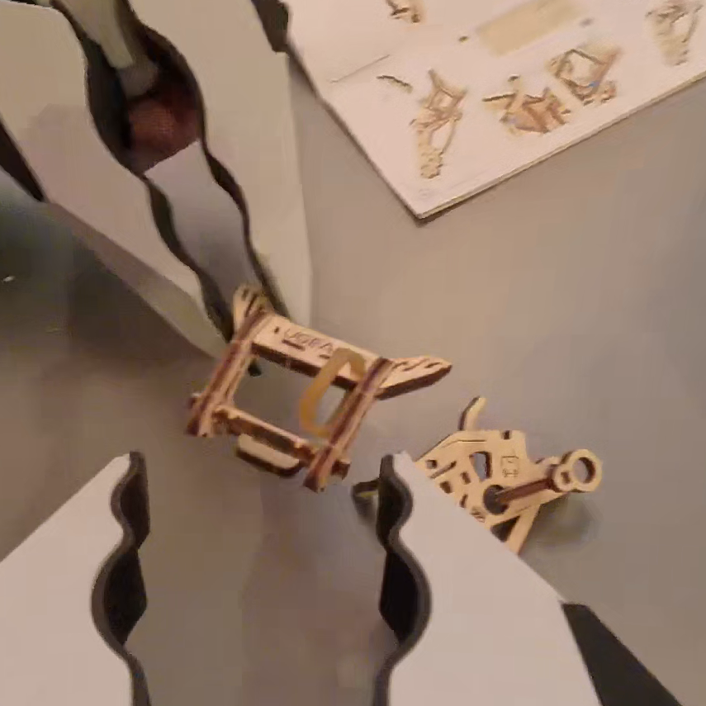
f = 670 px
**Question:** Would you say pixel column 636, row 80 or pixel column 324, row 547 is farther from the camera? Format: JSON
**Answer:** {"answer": "pixel column 636, row 80"}

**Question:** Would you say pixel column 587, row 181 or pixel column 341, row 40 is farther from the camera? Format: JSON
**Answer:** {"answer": "pixel column 341, row 40"}

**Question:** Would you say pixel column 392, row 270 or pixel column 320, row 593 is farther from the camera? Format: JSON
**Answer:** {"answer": "pixel column 392, row 270"}

